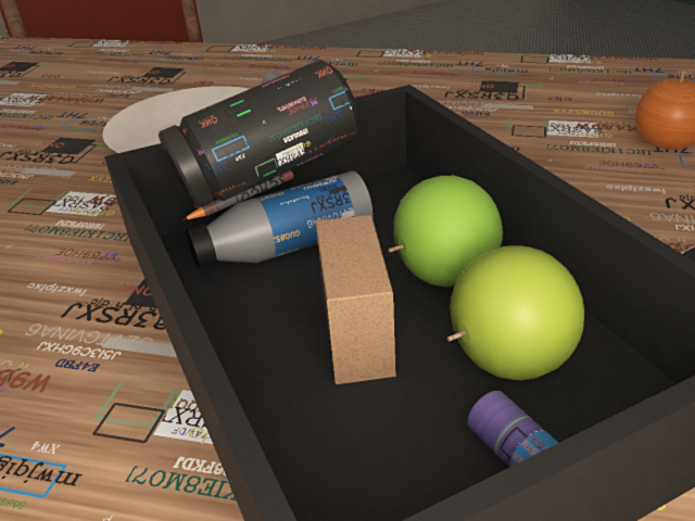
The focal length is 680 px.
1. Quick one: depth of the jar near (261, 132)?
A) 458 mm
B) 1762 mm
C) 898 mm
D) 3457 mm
A) 458 mm
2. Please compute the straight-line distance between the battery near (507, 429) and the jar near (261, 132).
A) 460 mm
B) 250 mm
B) 250 mm
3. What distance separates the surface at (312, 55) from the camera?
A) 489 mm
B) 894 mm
B) 894 mm
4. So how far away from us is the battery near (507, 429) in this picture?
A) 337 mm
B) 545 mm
A) 337 mm
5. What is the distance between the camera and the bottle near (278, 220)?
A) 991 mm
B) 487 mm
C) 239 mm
B) 487 mm
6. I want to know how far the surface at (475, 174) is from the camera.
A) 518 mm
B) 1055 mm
A) 518 mm
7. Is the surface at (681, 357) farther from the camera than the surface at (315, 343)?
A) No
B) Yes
A) No
